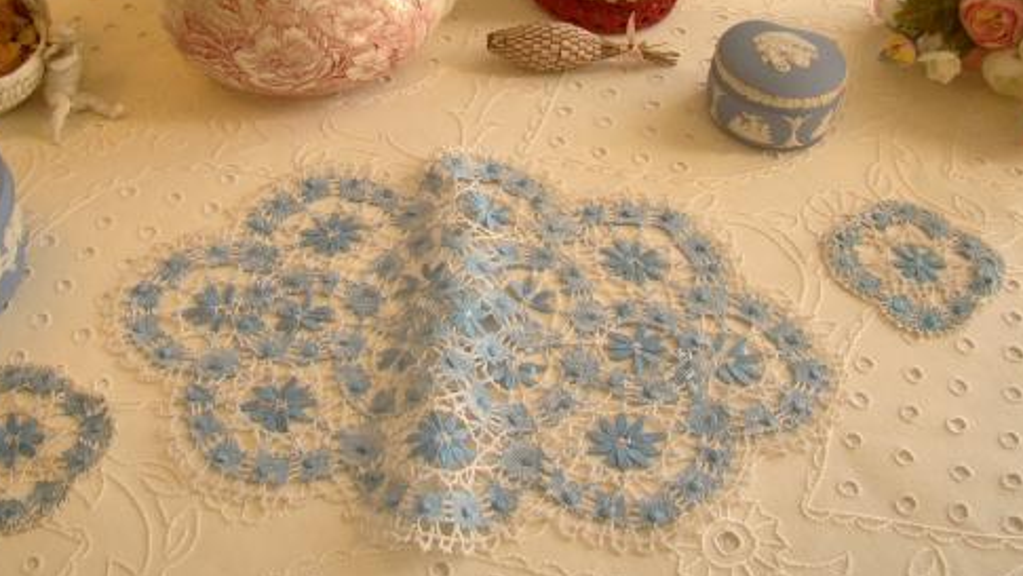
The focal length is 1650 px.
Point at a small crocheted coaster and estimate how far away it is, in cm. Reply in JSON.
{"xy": [7, 448], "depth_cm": 67.6}
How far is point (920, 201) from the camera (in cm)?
78.3
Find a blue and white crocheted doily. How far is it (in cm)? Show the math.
Pixel: (467, 359)
Edge pixels: (119, 334), (827, 378)
Size in pixels = sqrt((827 - 119)**2 + (378 - 334)**2) = 709 px
True size ~ 30.5 cm
Depth = focal length * true size / size in pixels = 1650 * 30.5 / 709 = 71.0 cm
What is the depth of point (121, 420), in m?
0.689
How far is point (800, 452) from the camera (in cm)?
67.4
